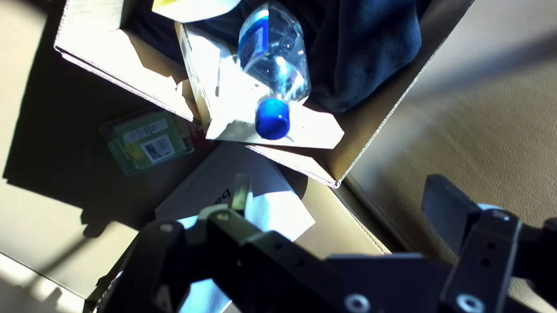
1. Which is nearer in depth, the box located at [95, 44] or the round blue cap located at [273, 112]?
The round blue cap is closest.
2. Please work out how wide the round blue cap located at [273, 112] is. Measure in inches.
Approximately 1.1 inches.
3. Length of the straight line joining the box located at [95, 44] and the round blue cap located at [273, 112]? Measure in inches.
Straight line: 8.4 inches.
